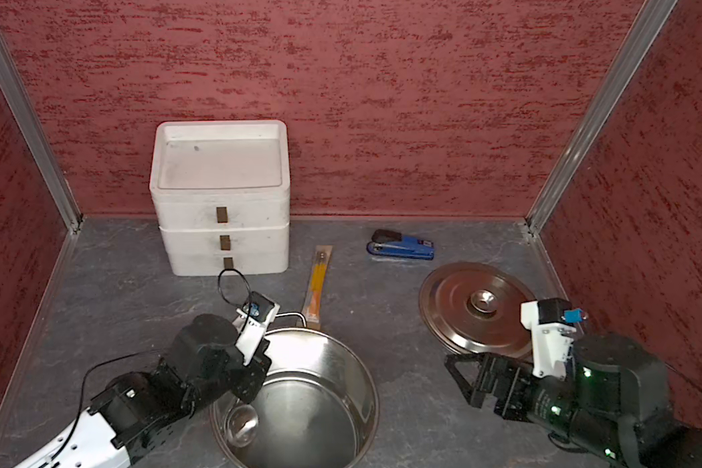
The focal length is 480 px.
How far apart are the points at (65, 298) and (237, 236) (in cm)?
41.9
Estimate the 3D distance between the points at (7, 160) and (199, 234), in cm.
41.3
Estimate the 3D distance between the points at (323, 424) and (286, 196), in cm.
43.9
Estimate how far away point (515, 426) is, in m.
0.899
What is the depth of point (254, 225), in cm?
99.3
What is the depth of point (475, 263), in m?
1.152
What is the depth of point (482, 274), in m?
1.141
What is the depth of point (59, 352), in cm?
99.0
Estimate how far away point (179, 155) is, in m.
1.010
